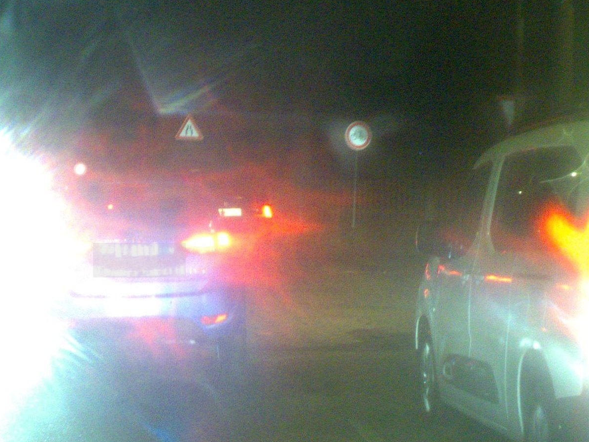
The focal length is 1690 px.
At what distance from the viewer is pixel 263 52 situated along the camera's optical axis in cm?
4281

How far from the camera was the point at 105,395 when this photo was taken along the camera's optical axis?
12.4 m

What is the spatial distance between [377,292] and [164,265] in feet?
78.2

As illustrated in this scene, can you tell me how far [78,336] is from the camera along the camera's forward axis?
1243 centimetres

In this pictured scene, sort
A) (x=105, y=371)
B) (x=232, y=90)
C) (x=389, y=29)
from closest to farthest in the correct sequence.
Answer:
(x=105, y=371), (x=389, y=29), (x=232, y=90)

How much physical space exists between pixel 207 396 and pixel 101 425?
2.66 ft

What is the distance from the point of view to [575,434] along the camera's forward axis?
247 inches

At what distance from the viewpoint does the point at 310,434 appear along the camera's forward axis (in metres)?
12.4

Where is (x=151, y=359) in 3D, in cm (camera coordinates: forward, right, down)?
(1244, -105, 102)

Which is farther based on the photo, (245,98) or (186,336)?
(245,98)

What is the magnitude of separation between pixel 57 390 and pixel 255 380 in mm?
1454

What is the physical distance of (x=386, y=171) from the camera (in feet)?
119

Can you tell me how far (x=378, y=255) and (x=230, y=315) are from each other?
23.6 metres

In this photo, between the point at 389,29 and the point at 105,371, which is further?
the point at 389,29

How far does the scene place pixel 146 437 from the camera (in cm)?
1235

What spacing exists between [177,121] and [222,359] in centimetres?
3741

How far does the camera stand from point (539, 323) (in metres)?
7.86

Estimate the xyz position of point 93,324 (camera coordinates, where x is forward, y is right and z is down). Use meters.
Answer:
(12.41, -1.48, 0.76)

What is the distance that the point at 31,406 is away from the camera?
12657mm

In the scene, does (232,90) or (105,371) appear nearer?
(105,371)

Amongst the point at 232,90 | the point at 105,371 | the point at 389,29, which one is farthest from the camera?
the point at 232,90

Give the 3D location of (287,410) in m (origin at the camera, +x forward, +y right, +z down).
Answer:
(12.54, -0.05, 1.39)

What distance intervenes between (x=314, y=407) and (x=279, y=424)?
32 cm
